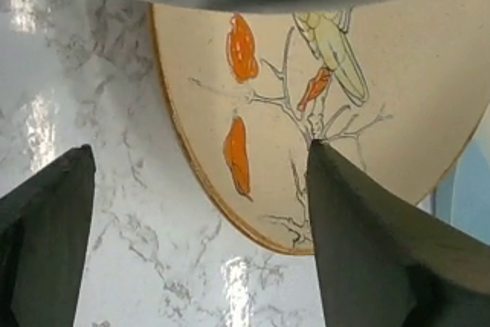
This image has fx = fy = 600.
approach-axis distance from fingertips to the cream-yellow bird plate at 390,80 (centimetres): 9.4
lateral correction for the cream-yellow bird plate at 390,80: right
